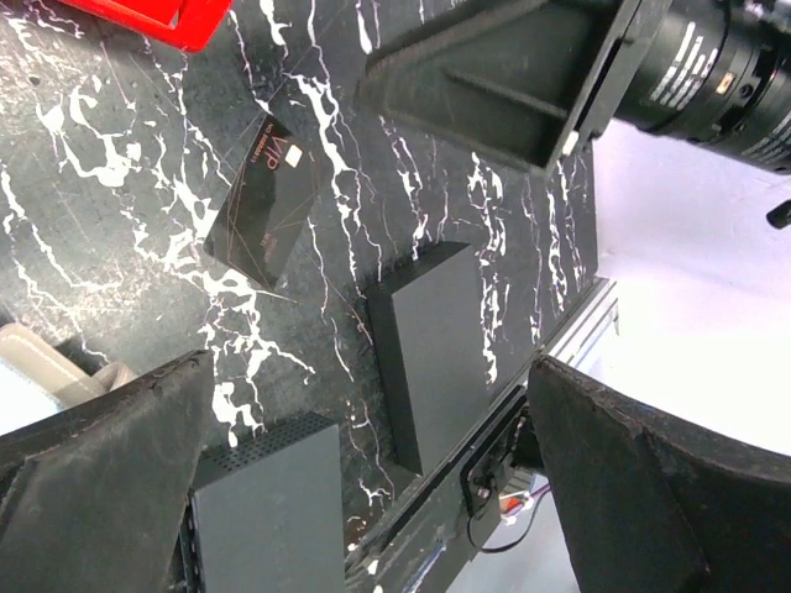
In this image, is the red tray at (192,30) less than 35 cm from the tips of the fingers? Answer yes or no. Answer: yes
